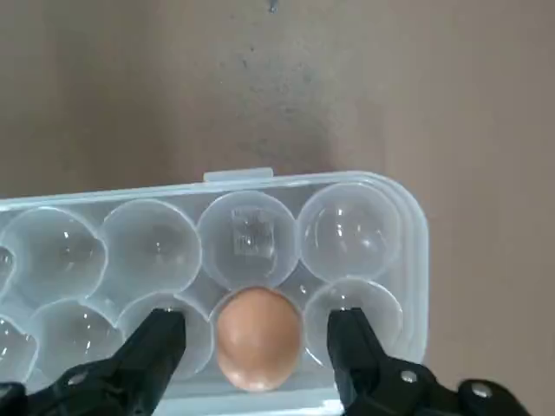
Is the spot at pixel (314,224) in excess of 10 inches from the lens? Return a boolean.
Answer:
False
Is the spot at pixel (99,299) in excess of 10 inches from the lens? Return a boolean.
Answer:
False
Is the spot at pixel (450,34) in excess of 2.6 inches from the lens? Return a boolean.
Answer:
True
